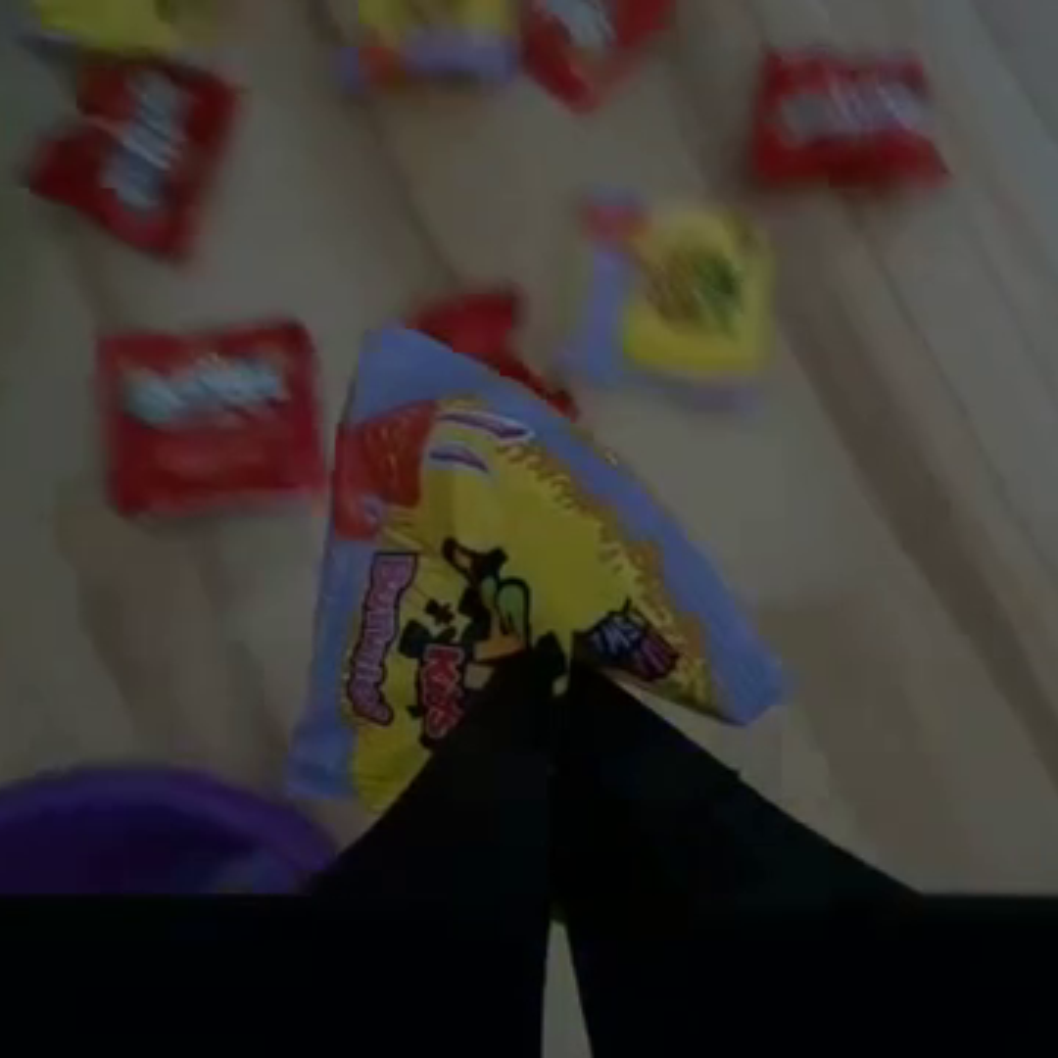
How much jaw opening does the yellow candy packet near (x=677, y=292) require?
72 millimetres
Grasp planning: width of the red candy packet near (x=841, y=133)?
65 millimetres
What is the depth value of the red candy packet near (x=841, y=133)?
378 millimetres
